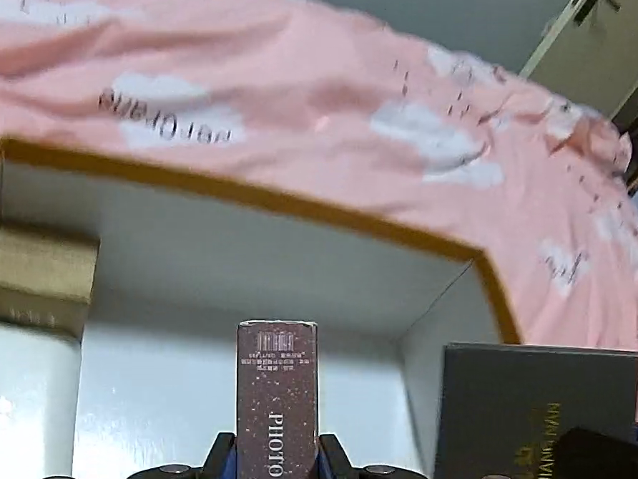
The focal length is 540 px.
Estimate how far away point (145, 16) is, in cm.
47.7
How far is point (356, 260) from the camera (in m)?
0.32
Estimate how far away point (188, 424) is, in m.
0.30
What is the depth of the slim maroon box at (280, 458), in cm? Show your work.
Real span ≈ 2.0 cm
Edges: (237, 458), (316, 458)
Apparent span = 316 - 237 = 79 px
Distance = focal length · real span / apparent span = 540 · 2.0 / 79 = 13.7 cm
